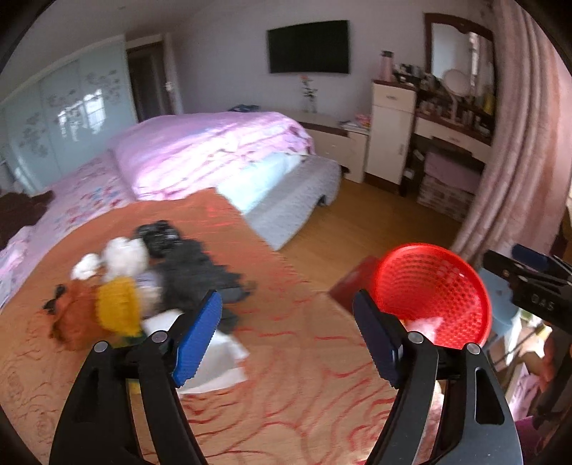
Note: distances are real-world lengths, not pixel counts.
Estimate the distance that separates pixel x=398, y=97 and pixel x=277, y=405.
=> 59.0 inches
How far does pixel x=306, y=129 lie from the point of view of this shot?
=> 63.2 inches
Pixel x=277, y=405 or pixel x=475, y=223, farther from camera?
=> Pixel x=475, y=223
